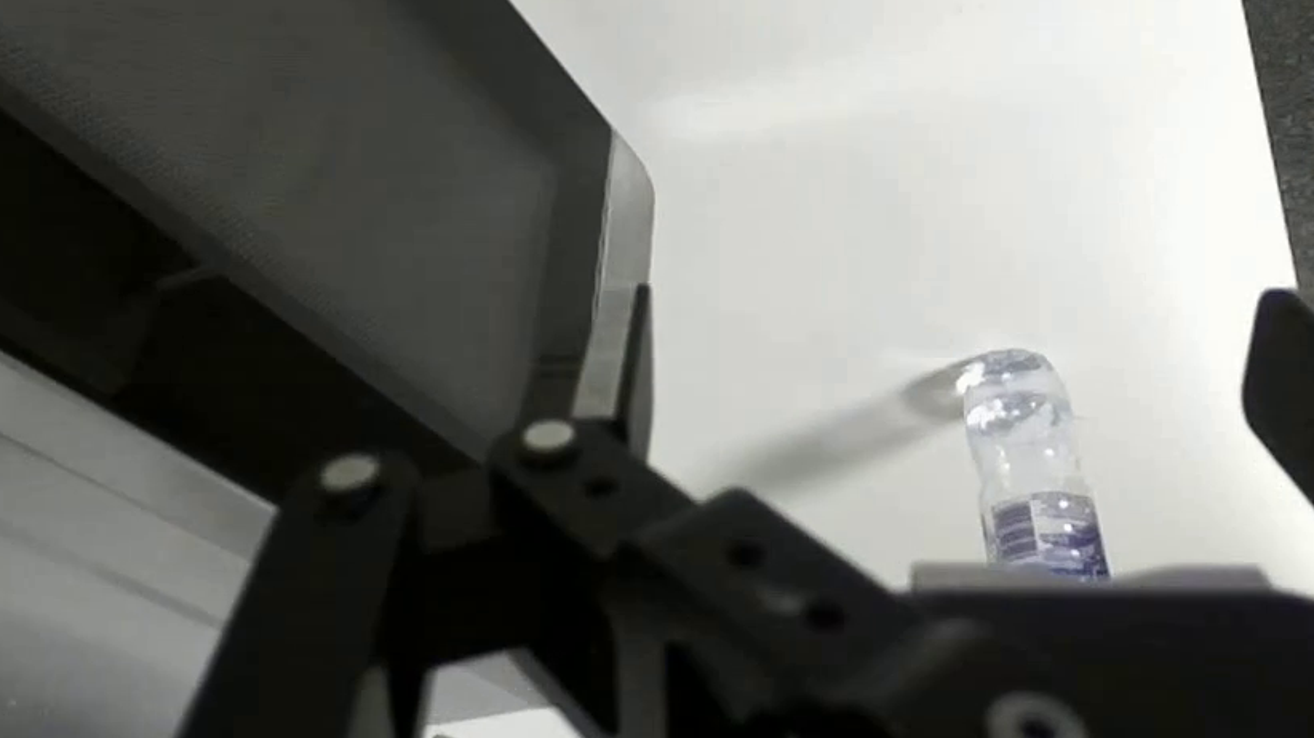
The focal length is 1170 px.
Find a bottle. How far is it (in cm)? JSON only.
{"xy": [1039, 521], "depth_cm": 74.0}
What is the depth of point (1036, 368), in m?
0.699
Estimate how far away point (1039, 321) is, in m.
0.664
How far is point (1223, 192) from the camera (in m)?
0.576
